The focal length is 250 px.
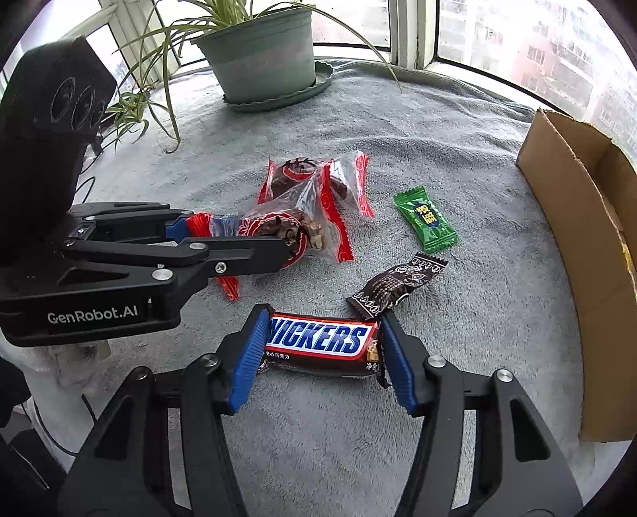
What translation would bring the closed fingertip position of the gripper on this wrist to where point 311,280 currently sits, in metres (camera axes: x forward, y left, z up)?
(0.010, 0.006, 0.020)

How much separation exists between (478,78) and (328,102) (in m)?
0.222

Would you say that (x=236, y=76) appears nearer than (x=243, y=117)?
Yes

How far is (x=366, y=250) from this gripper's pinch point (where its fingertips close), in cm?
4.7

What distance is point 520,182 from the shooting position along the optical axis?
5.96 inches

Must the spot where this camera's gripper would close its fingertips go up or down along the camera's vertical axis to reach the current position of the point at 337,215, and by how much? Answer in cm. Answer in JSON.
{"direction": "up", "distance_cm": 5.6}

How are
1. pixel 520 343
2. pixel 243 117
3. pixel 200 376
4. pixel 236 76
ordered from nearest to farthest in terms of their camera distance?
1. pixel 200 376
2. pixel 520 343
3. pixel 236 76
4. pixel 243 117

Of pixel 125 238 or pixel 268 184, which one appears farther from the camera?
pixel 268 184

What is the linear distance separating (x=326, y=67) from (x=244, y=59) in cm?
13.6

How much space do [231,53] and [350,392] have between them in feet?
0.987

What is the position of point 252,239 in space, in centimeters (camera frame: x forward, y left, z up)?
(10.6, 3.0, 0.6)

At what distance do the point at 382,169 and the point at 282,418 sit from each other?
175 millimetres

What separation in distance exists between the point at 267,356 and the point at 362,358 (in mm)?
43

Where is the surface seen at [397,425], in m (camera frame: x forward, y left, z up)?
(0.094, -0.038, -0.086)

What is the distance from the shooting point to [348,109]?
0.223 m

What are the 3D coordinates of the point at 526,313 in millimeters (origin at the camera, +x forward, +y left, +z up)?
(106, -125, -38)

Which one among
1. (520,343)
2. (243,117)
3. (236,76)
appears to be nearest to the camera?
(520,343)

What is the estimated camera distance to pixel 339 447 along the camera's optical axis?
93mm

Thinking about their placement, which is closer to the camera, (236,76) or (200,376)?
(200,376)

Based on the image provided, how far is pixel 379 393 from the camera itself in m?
0.104

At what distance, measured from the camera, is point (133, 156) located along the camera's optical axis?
0.888ft

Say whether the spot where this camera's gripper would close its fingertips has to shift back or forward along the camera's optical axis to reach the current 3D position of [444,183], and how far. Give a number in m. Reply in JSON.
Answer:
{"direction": "forward", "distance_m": 0.031}

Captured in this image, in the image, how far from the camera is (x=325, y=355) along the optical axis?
0.324 ft

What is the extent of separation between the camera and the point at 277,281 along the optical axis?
14.1 cm

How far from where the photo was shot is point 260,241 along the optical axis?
0.108 m

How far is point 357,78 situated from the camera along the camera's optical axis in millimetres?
267

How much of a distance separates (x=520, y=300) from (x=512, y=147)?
16.2 cm
